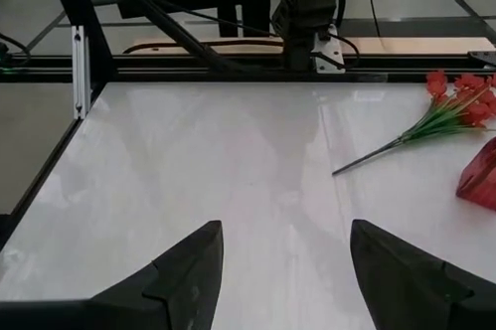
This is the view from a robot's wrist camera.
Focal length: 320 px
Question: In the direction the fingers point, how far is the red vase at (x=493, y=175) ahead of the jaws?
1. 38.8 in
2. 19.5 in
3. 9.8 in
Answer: 3.

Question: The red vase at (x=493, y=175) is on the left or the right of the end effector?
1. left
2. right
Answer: 2.

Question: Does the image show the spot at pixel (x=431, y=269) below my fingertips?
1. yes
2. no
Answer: 1.

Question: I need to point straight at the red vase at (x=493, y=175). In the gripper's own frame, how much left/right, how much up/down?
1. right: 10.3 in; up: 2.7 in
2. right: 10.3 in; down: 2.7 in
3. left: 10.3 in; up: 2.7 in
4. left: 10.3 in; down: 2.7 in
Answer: 2.

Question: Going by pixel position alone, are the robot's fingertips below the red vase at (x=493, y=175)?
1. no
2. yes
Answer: 2.

